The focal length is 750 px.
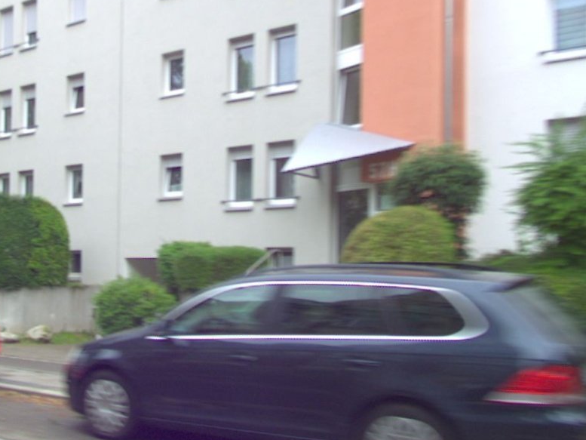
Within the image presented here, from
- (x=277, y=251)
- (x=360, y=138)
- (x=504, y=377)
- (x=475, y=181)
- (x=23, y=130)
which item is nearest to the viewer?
(x=504, y=377)

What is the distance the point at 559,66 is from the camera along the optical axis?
54.5 ft

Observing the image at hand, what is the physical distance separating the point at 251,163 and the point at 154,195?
2.75m

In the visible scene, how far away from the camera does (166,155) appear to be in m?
19.9

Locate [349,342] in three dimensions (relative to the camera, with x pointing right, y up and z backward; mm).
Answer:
(362, -807, -5311)

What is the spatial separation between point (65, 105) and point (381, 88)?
393 inches

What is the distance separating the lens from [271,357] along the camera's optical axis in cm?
546

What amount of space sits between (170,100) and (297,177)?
4.40 m

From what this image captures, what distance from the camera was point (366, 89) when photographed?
55.4 feet

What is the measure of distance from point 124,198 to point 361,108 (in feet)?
21.6

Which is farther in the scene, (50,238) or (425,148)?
(50,238)

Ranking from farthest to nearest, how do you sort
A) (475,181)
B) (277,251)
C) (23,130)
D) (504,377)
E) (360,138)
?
(23,130)
(360,138)
(277,251)
(475,181)
(504,377)

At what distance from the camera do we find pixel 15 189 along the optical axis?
22.7 meters

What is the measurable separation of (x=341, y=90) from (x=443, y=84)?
105 inches

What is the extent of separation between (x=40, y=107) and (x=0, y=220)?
5490 mm

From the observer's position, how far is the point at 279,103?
18.3 meters

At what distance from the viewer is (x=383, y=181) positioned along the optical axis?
1675 cm

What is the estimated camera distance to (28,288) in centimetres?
1835

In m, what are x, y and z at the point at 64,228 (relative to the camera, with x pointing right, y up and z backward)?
(-6.05, -0.19, -19.42)

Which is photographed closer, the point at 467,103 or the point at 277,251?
the point at 277,251

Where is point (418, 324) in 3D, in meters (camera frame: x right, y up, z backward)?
(0.77, -0.65, -5.13)

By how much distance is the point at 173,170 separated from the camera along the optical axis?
20323mm
